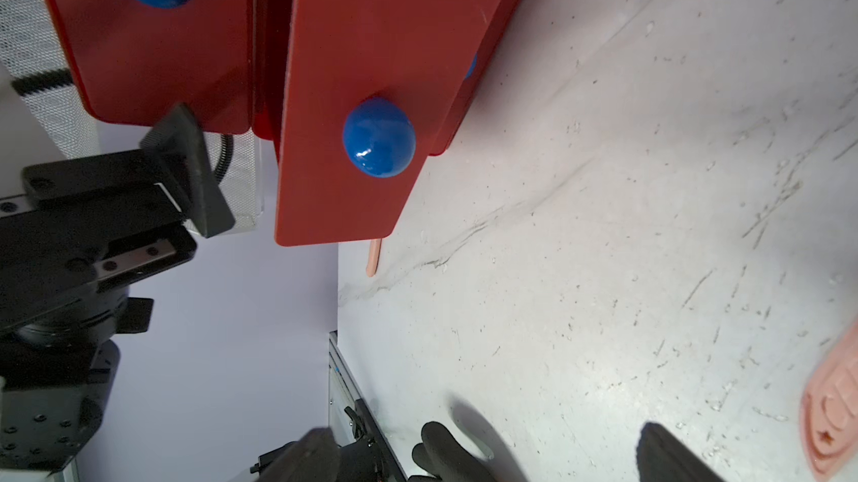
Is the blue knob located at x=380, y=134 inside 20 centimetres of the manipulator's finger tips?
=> yes
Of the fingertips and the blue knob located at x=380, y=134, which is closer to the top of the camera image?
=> the blue knob located at x=380, y=134
